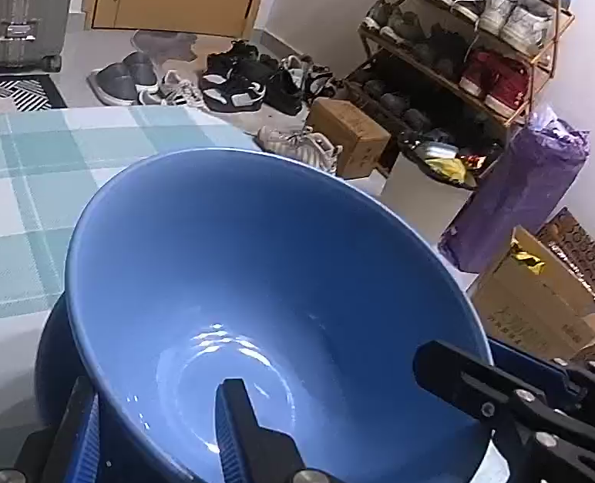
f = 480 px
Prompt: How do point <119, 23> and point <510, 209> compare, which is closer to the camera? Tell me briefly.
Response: Point <510, 209>, it seems.

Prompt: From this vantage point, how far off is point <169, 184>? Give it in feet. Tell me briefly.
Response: Maybe 0.7 ft.

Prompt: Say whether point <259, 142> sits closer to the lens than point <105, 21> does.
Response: yep

